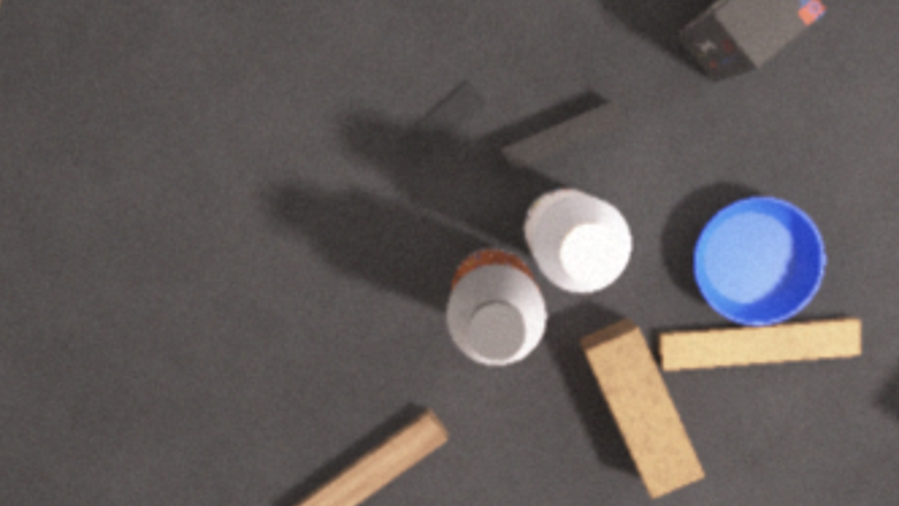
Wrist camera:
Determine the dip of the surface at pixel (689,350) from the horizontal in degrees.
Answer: 1 deg
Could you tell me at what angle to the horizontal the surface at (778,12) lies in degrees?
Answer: 0 deg
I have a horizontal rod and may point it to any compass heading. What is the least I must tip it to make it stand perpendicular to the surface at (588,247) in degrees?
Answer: 90 deg
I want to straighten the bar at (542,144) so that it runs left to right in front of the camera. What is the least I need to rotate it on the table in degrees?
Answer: 23 deg
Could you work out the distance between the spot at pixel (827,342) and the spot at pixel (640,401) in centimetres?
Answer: 13 centimetres
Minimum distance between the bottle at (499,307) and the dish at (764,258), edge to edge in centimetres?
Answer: 10 centimetres
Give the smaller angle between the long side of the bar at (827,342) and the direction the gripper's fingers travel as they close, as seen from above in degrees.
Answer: 3 deg
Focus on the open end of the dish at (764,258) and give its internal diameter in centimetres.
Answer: 8 centimetres
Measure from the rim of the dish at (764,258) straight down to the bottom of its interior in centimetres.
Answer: 2 centimetres
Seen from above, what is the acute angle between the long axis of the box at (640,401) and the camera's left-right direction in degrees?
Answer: 65 deg
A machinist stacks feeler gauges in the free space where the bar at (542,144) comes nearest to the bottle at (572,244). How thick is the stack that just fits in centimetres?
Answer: 2 centimetres
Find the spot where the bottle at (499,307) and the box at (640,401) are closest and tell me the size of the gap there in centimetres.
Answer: 4 centimetres
